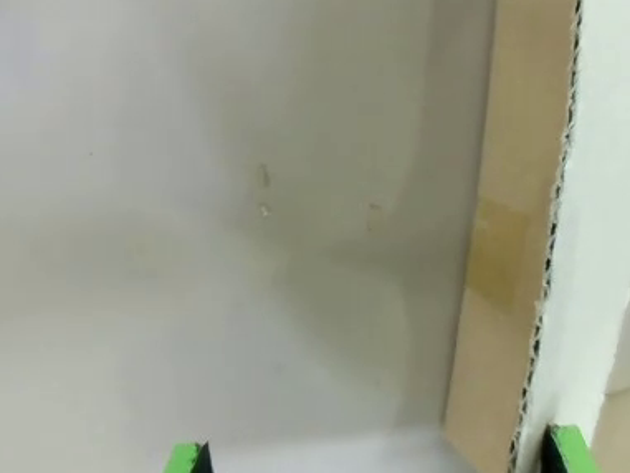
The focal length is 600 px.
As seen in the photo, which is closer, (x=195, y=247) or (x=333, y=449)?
(x=195, y=247)

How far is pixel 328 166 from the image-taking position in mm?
263

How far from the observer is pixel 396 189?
0.908 feet

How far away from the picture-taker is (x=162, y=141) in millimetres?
237

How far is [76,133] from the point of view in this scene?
0.739 ft

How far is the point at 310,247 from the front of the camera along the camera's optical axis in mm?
270

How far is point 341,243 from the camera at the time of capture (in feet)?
0.903

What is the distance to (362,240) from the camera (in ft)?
0.913

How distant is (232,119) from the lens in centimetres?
24.5

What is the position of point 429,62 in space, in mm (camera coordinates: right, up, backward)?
(52, 80, -265)

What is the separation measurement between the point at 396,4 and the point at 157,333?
7.09 inches

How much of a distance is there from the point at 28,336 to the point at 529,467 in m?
0.207

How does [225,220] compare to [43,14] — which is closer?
[43,14]

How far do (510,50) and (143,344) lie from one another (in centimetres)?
21.3

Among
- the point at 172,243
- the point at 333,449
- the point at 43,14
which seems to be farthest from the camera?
the point at 333,449

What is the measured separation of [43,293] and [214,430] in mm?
106

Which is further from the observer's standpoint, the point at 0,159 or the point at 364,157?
the point at 364,157

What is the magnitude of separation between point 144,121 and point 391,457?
222 mm

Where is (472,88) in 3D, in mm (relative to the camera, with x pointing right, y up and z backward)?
(75, 71, -276)

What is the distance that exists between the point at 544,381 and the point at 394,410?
7.72 inches

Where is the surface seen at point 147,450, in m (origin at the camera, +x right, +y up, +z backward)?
(-0.082, -0.103, -0.271)

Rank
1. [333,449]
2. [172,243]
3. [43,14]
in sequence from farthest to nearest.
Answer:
[333,449] → [172,243] → [43,14]

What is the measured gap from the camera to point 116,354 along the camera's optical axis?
254 mm
